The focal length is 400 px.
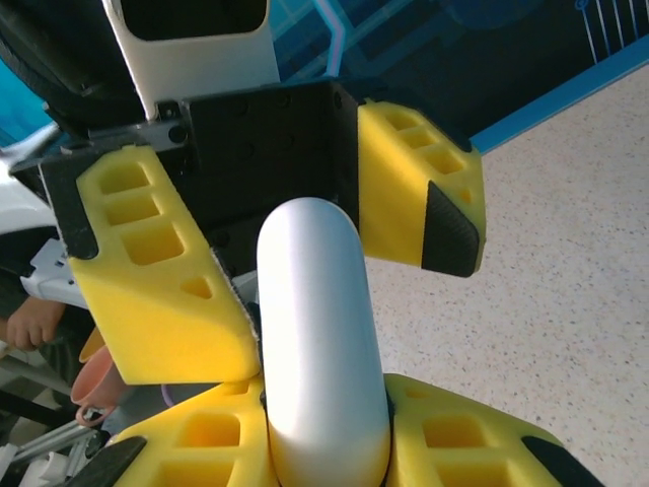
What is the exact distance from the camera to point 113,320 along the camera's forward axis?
7.9cm

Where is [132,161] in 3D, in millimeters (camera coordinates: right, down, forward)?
(-50, -22, 101)

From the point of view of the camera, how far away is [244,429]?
67 millimetres

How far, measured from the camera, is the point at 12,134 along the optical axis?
24.64 inches

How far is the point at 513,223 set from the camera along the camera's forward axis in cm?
48.5

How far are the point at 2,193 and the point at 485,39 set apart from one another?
0.598 meters

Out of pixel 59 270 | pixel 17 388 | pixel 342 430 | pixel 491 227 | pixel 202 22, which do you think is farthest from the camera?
pixel 17 388

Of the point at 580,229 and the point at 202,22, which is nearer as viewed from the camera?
the point at 202,22

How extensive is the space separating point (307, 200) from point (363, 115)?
0.188ft

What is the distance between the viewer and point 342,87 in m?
0.133

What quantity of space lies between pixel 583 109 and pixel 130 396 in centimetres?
89.3

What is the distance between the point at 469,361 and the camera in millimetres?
409

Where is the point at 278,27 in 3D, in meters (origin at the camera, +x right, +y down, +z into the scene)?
(-0.066, -0.304, 0.546)

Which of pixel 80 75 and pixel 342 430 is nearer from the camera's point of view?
pixel 342 430

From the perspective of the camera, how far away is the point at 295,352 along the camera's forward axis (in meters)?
0.066

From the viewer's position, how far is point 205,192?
0.135m

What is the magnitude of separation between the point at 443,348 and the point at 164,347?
40.0cm
